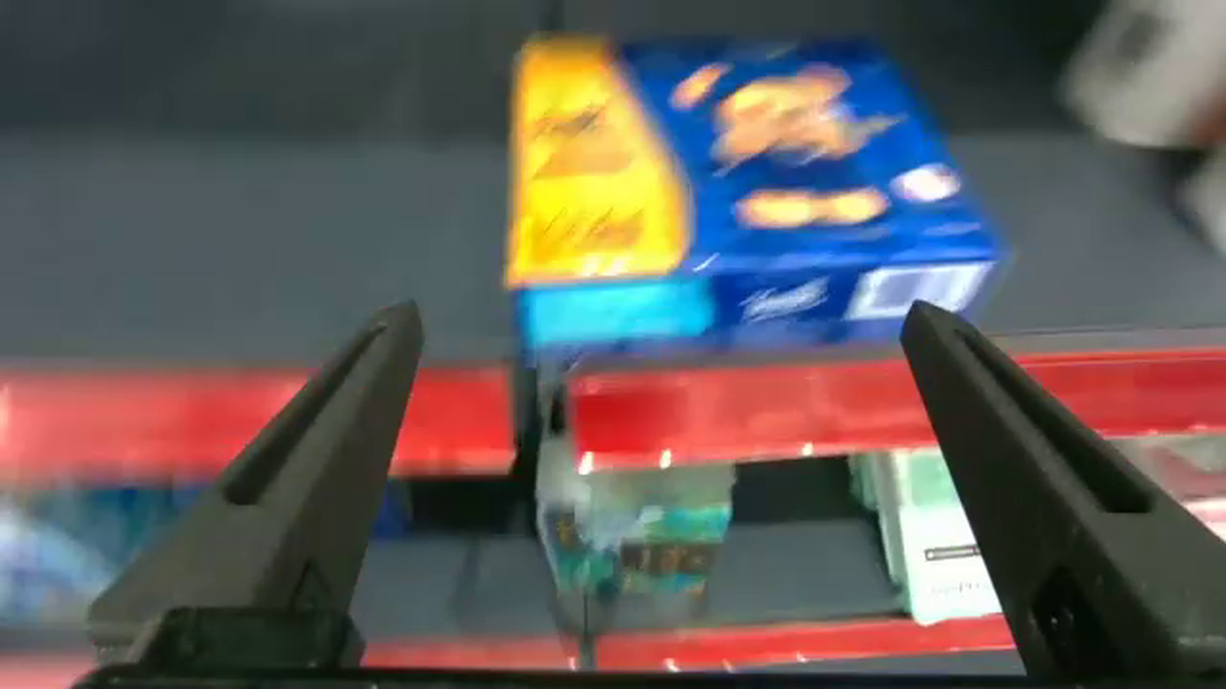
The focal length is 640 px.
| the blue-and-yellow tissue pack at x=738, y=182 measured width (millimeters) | 154 |
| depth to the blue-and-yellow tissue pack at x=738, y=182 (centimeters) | 21.3 |
